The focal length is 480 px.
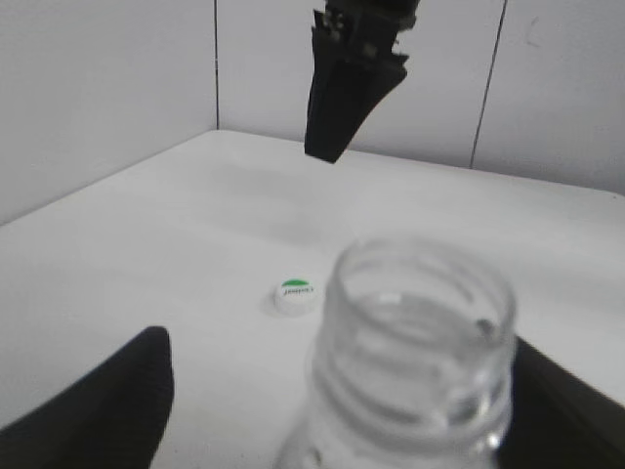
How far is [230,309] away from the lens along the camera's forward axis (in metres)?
0.341

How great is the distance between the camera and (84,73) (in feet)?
1.599

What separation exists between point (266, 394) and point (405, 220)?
0.269 metres

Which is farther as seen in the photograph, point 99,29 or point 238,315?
point 99,29

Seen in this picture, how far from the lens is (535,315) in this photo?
360 mm

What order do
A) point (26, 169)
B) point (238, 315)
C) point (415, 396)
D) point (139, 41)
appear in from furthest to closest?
point (139, 41), point (26, 169), point (238, 315), point (415, 396)

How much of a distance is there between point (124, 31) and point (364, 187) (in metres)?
0.317

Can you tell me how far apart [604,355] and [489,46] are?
41.6 centimetres

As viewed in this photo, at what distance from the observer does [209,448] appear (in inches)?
9.46

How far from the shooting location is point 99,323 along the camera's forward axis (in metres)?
0.319

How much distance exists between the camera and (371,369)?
0.294 m

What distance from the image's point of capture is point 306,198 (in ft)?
1.711

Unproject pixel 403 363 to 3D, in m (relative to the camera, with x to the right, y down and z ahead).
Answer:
(0.056, 0.090, 0.298)

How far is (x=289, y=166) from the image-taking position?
24.07 inches

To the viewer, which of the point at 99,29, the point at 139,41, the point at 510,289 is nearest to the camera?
the point at 510,289

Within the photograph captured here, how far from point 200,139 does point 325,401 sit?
1.633 ft

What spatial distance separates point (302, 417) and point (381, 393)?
0.049 m

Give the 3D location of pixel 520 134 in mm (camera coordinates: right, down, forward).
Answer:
(271, -110, 632)

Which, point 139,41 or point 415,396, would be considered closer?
point 415,396

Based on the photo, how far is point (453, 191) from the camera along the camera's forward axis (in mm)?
572

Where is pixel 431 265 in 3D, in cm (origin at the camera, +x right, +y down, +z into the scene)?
(10.2, 4.0, 41.2)

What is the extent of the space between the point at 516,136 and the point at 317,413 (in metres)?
0.503

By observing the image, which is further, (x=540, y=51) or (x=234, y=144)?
(x=234, y=144)
